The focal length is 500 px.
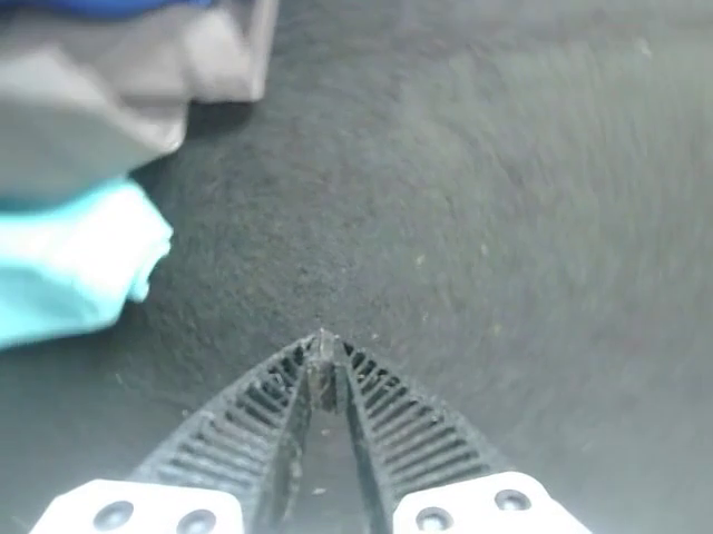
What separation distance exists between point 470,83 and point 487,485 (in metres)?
0.140

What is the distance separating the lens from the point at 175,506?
0.074 metres

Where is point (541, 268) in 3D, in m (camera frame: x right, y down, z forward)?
(0.062, 0.003, 0.166)

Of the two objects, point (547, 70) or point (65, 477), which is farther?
point (547, 70)

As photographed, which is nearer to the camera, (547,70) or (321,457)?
(321,457)

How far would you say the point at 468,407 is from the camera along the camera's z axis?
0.154 metres

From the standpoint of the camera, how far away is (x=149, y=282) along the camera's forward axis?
0.153 meters

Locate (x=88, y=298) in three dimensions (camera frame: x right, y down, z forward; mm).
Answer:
(-73, 11, 142)

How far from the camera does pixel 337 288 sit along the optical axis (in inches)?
6.19

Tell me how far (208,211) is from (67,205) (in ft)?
0.128

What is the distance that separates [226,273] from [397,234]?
5.5 cm

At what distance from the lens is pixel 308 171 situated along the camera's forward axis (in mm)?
165

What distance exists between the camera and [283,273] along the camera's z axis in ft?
0.514

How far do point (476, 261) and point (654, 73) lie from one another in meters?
0.101

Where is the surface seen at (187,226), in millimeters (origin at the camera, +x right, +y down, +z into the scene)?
(-51, -10, 158)

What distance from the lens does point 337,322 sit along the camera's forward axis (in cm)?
15.5

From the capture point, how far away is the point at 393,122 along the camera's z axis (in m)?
0.172

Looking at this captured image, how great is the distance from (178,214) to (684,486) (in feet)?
0.582

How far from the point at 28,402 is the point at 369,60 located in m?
0.150

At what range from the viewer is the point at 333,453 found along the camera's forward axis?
145mm
